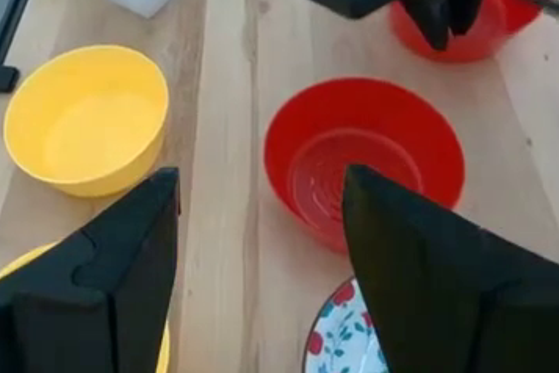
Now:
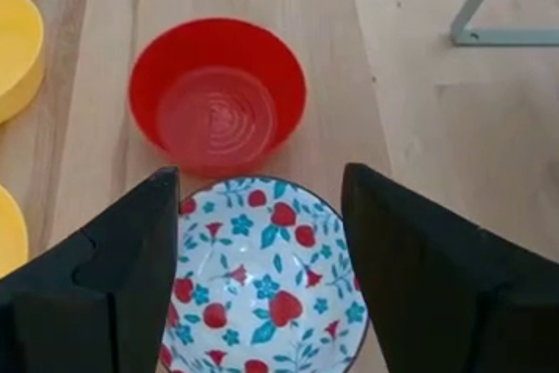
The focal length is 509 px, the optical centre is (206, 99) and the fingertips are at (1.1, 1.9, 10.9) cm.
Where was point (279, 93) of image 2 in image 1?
[424, 157]
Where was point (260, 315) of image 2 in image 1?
out of view
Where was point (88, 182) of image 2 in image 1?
[219, 255]
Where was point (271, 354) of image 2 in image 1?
out of view
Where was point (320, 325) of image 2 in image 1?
out of view
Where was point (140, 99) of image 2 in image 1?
[273, 165]
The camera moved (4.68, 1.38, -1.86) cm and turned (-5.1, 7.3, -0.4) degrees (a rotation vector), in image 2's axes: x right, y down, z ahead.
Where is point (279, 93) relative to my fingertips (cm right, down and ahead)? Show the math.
In image 1: (424, 157)
Lens distortion: small
Corrected for the turn = (424, 157) rotated by (5.1, -7.3, 0.4) degrees = (350, 111)
Shift in x = 350 - 279 = 71 px
Pixels from centre = 350 - 206 = 144 px
Depth = (focal length · move right - pixels from centre · move ahead) / shift = (509 · 4.68 - 144 · (-1.86)) / 71 = (2382.12 - (-267.84)) / 71 = 2649.96 / 71 = 37.3 cm
Right of the camera = (x - centre x) · depth / focal length = (279 - 206) · 37.3 / 509 = 5.3 cm
Down from the camera = (y - centre y) · depth / focal length = (93 - 99) · 37.3 / 509 = -0.4 cm
Offset = (right, down, depth) - fingertips = (5.3, -0.4, 37.3) - (1.1, 1.9, 10.9) = (4.2, -2.3, 26.4) cm
Between the fingers? no
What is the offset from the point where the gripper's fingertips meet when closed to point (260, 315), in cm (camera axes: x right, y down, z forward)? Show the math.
In image 1: out of view, so can't triangulate
Depth by eye ≈ 29.7 cm
Right of the camera = (x - centre x) · depth / focal length = (260 - 206) · 29.7 / 509 = 3.2 cm
Down from the camera = (y - centre y) · depth / focal length = (315 - 99) · 29.7 / 509 = 12.6 cm
Offset = (right, down, depth) - fingertips = (3.2, 12.6, 29.7) - (1.1, 1.9, 10.9) = (2.1, 10.7, 18.8) cm
Between the fingers? no
